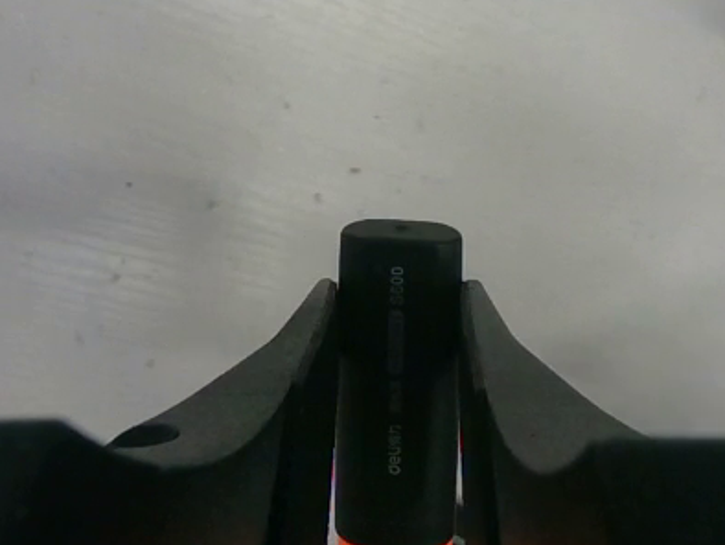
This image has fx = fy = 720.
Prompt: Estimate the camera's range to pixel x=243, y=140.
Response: 0.231 m

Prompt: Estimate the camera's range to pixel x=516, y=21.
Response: 0.256 m

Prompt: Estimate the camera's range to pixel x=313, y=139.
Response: 0.240 m

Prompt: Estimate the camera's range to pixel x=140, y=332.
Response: 0.239 m

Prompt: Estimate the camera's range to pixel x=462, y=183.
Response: 0.269 m

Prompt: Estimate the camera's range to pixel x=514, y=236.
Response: 0.287 m

